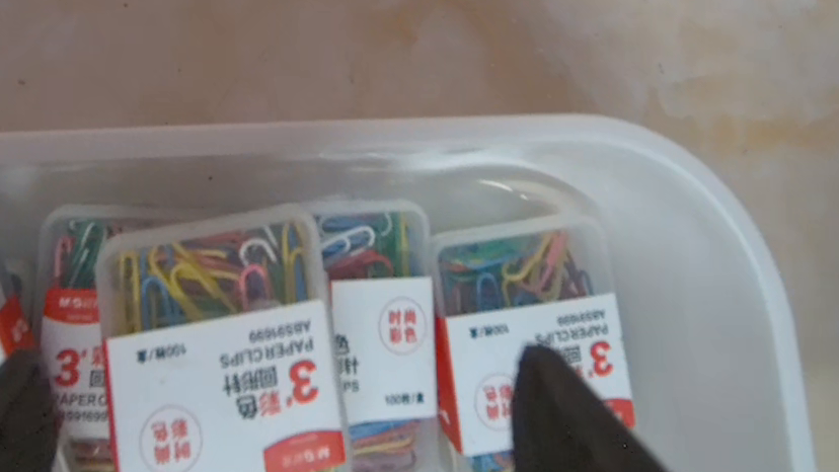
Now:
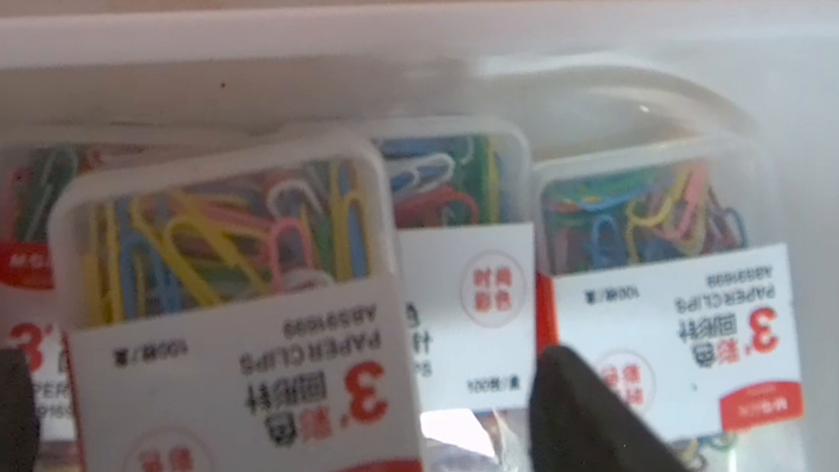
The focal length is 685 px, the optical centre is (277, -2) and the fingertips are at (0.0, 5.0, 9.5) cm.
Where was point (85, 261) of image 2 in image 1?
[117, 295]
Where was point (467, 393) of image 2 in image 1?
[385, 405]
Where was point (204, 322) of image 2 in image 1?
[196, 332]
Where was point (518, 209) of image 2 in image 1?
[421, 267]
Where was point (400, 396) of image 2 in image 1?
[327, 385]
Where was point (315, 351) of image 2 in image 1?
[270, 352]
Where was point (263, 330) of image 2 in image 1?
[236, 337]
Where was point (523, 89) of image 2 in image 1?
[427, 180]
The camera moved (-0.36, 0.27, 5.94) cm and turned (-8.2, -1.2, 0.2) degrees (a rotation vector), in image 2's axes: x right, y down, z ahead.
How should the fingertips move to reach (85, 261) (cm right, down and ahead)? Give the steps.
In image 1: (117, 295)
Lens distortion: small, but non-square pixels can throw off triangulation
Estimated depth ≈ 10.3 cm
Right of the camera ≈ -2.9 cm
Down from the camera ≈ 3.7 cm
From the fingertips = (right, down, depth) - fingertips = (-2.9, 3.7, 10.3) - (0.0, 5.0, 9.5) = (-2.9, -1.3, 0.8) cm
Between the fingers? maybe
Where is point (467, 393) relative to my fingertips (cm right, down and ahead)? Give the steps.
In image 1: (385, 405)
Lens distortion: small, but non-square pixels can throw off triangulation
Estimated depth ≈ 12.9 cm
Right of the camera ≈ 3.6 cm
Down from the camera ≈ 7.0 cm
From the fingertips = (right, down, depth) - fingertips = (3.6, 7.0, 12.9) - (0.0, 5.0, 9.5) = (3.6, 2.0, 3.4) cm
Between the fingers? no
